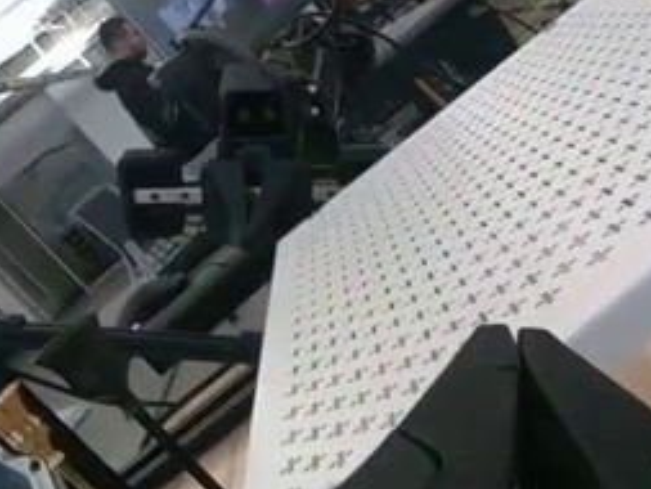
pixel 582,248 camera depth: 20.4 cm.
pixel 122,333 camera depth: 77.6 cm.
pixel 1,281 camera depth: 449.0 cm.
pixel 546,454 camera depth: 8.0 cm.
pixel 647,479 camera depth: 6.3 cm.
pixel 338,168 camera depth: 62.0 cm.
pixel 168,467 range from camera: 81.6 cm.
